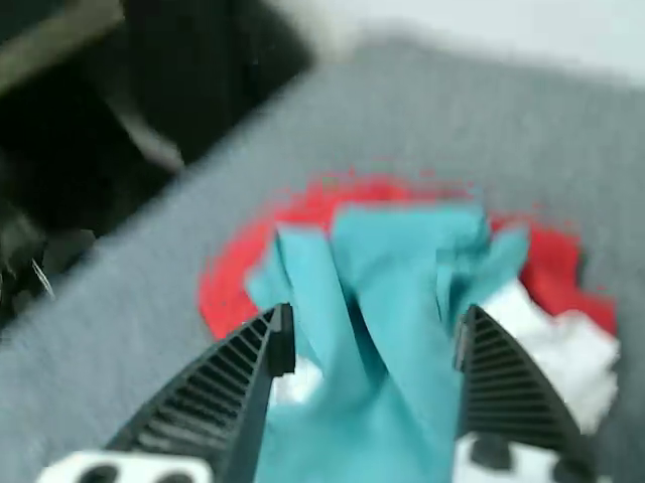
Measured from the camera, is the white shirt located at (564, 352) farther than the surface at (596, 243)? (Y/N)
N.
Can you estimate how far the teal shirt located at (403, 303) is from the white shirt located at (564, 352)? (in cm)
Looks like 9 cm.
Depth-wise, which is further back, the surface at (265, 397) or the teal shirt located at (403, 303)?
The teal shirt located at (403, 303) is more distant.
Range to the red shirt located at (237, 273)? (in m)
Depth: 0.36 m.
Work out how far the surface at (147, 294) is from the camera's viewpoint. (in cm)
Estimated at 38 cm.
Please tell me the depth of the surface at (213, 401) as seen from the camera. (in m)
About 0.09 m from the camera.
